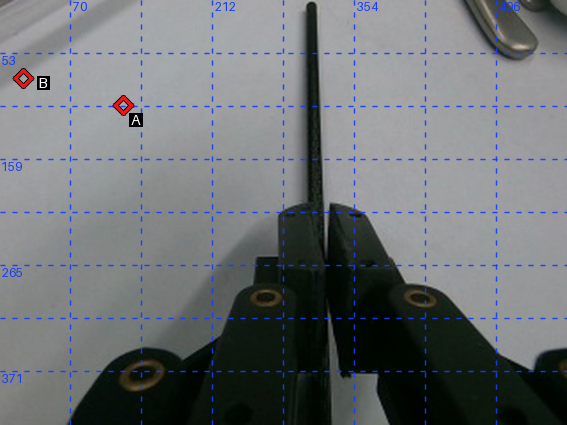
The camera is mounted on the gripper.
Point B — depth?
5.2 inches
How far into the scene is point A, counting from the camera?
5.2 inches
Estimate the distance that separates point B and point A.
1.4 inches
